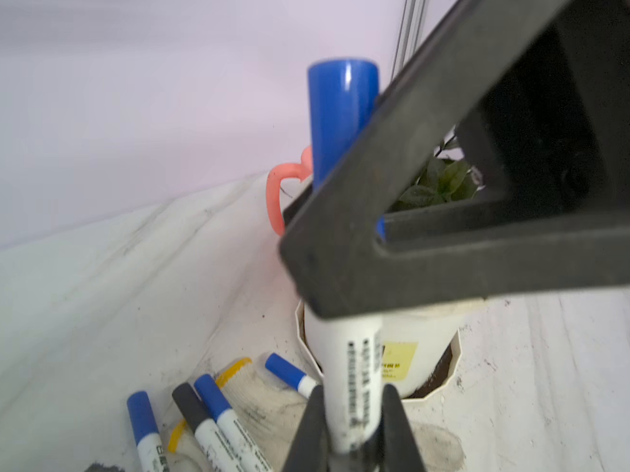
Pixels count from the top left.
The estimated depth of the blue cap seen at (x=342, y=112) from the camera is 2.0 inches.
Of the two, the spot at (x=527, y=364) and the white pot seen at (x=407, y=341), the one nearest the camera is the white pot seen at (x=407, y=341).
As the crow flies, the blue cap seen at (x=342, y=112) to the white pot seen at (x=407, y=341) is 7.6 inches.
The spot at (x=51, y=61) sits 13.1 inches from the camera.
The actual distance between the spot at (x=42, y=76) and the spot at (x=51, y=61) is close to 0.6 inches.
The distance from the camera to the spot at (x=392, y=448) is 2.4 inches.
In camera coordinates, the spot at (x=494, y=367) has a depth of 12.1 inches.
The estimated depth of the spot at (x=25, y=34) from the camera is 12.3 inches.
